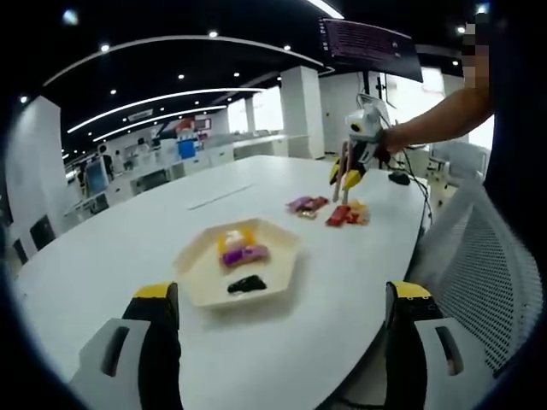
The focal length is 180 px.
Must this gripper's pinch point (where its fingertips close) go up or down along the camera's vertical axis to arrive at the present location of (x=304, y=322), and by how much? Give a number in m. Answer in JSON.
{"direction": "down", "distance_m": 0.089}

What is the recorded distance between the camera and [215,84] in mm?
4279

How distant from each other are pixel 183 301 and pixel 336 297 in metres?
0.225

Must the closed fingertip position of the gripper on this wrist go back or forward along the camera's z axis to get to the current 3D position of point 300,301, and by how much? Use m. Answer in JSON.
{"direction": "forward", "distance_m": 0.093}

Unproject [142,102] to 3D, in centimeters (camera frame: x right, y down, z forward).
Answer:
(-382.9, -292.4, 322.0)

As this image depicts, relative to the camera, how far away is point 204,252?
31.9cm

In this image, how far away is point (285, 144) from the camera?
343.2 centimetres

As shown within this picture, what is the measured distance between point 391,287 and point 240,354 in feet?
0.565

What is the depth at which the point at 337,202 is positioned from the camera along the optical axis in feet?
1.576

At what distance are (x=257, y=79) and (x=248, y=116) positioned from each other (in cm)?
131.5

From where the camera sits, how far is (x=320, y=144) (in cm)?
437.8

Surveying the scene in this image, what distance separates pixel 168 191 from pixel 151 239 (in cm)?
48.9

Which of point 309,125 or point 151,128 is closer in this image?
point 309,125

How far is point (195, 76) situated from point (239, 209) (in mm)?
4831

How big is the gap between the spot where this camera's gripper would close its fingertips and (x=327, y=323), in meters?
0.121

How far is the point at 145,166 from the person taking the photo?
1832 mm

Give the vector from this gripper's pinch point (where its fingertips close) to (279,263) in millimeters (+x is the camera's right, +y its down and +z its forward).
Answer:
(1, 41, 164)

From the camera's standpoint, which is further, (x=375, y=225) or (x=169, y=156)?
(x=169, y=156)

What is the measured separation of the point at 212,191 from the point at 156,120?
21.749 feet

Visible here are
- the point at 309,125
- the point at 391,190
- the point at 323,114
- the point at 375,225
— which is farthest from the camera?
the point at 323,114

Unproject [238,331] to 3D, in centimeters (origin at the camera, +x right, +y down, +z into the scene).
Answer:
(-5.1, 15.2, 17.9)

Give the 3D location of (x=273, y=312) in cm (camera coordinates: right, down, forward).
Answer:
(-1.0, 13.5, 20.6)

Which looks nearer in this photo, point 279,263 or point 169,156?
point 279,263

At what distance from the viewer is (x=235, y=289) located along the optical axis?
0.230m

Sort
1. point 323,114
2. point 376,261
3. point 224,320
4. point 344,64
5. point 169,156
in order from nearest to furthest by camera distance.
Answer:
point 224,320
point 376,261
point 344,64
point 169,156
point 323,114

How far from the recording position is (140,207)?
0.622 meters

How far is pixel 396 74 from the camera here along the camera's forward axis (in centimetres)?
62.0
